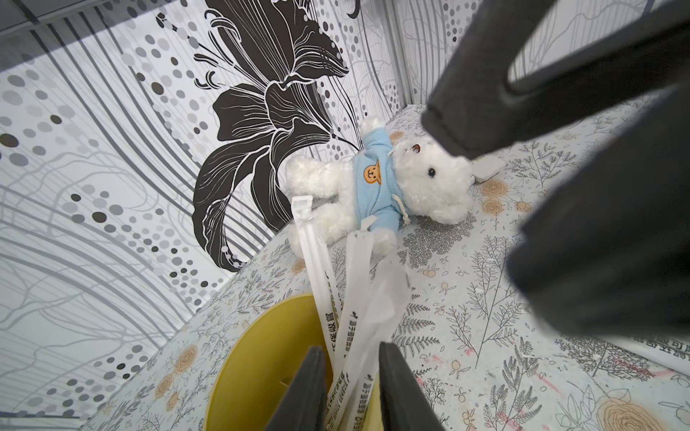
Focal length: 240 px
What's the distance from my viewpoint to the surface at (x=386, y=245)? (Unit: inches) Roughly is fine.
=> About 14 in
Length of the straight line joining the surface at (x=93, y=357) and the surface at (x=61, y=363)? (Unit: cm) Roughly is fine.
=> About 3 cm
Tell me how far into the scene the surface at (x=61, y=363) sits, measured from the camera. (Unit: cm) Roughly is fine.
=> About 37 cm
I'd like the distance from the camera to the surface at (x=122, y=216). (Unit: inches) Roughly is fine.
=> About 15 in
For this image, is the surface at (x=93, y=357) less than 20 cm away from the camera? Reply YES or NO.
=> NO
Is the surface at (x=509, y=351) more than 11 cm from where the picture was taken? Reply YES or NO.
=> YES
